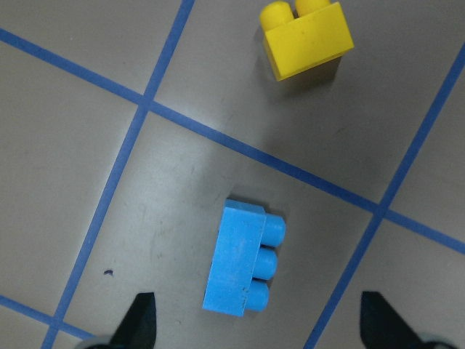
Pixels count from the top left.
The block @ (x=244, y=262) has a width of 0.059 metres.
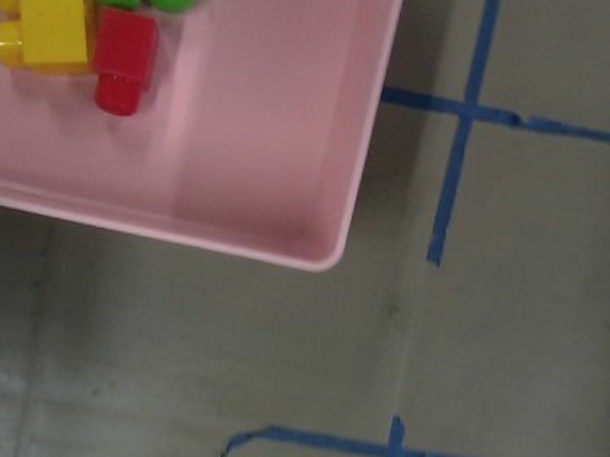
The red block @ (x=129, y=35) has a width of 0.033 metres.
